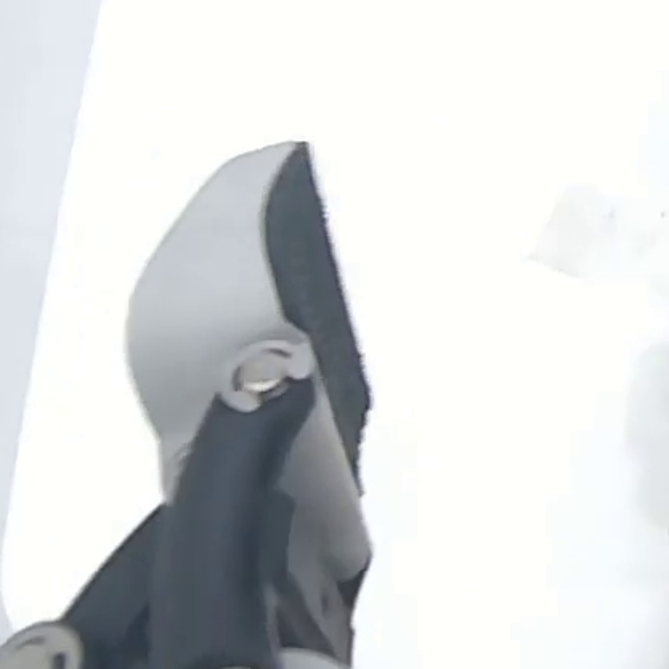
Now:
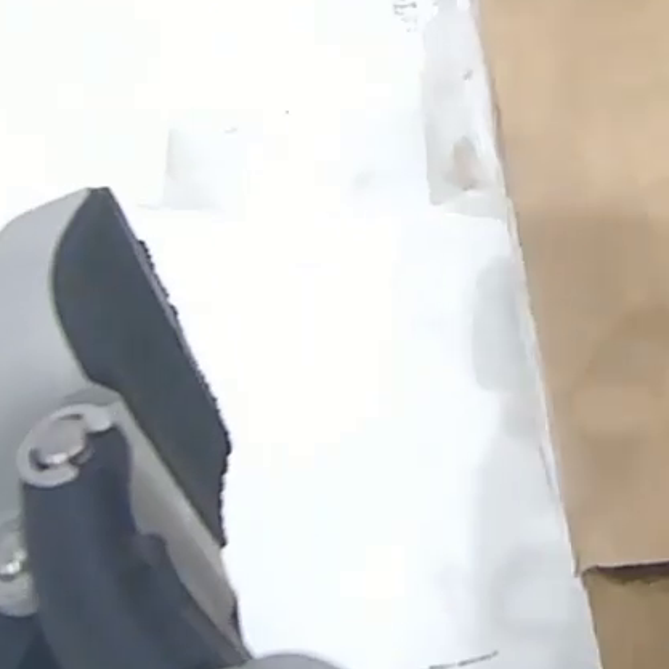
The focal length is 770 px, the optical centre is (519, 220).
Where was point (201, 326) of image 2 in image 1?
[530, 374]
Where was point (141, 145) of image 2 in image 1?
[530, 202]
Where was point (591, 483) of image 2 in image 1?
out of view
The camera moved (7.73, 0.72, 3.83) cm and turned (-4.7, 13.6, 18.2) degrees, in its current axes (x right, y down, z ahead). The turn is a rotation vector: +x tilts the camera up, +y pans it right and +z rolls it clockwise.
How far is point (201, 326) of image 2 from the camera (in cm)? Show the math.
Same point in image 1: (530, 374)
Lens distortion: small
Without the rotation = (530, 374) rotated by (4.7, -13.6, -18.2) degrees = (387, 330)
Parallax in x = 387 − 201 = 186 px
Pixels from centre = 387 − 519 = -132 px
Depth = (focal length × move right − pixels from centre × move ahead) ÷ parallax = (770 × 7.73 − (-132) × 3.83) ÷ 186 = (5952.1 − (-505.56)) ÷ 186 = 6457.66 ÷ 186 = 34.7 cm
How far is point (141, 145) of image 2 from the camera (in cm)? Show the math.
Same point in image 1: (530, 202)
Lens distortion: small
Without the rotation = (530, 202) rotated by (4.7, -13.6, -18.2) degrees = (330, 165)
Parallax in x = 330 − 141 = 189 px
Pixels from centre = 330 − 519 = -189 px
Depth = (focal length × move right − pixels from centre × move ahead) ÷ parallax = (770 × 7.73 − (-189) × 3.83) ÷ 189 = (5952.1 − (-723.87)) ÷ 189 = 6675.97 ÷ 189 = 35.3 cm
